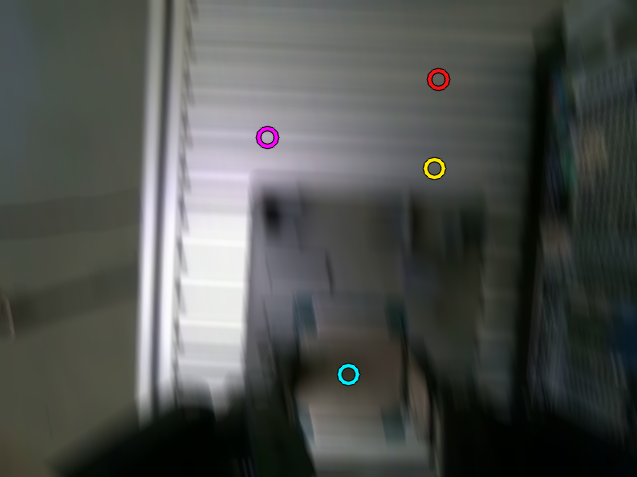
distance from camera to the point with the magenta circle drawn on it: 36.9 cm
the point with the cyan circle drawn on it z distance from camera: 15.7 cm
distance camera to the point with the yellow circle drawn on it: 36.6 cm
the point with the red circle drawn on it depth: 36.2 cm
